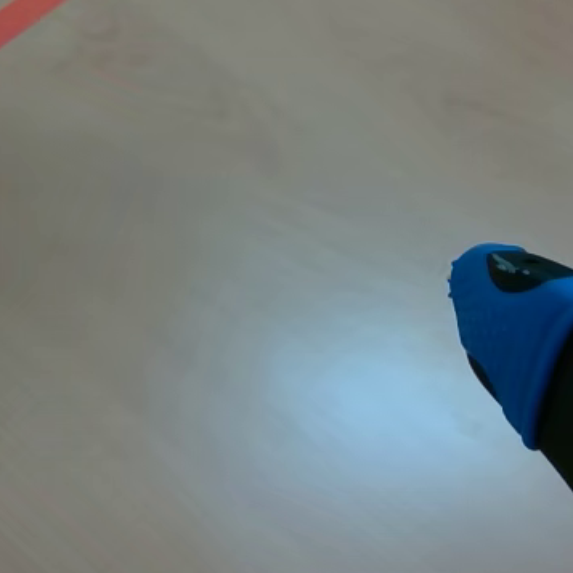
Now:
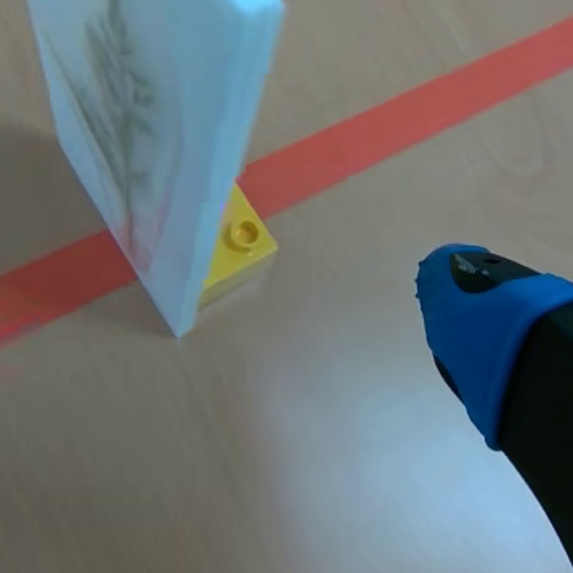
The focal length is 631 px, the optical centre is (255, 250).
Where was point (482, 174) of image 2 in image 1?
[70, 38]
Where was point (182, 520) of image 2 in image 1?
out of view
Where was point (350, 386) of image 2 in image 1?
[8, 175]
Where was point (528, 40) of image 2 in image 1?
out of view
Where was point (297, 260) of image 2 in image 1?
out of view
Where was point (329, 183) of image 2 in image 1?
out of view
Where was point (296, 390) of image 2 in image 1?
out of view
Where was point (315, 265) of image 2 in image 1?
out of view
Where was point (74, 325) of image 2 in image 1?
out of view
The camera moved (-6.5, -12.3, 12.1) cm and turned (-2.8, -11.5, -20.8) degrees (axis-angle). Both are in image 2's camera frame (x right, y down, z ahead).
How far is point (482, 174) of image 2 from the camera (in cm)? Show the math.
Same point in image 1: (70, 38)
Lens distortion: small
Without the rotation = (70, 38) rotated by (2.8, 11.5, 20.8) degrees = (288, -20)
Disparity in x = 288 - 482 = -194 px
Pixels from centre = 288 - 255 = 33 px
Depth = (focal length × move right - pixels from centre × move ahead) / disparity = (631 × (-6.5) - 33 × 12.1) / (-194) = (-4101.5 - 399.3) / (-194) = -4500.8 / (-194) = 23.2 cm
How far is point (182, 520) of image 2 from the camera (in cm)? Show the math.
Same point in image 1: out of view, so can't triangulate
Depth by eye ≈ 17.9 cm
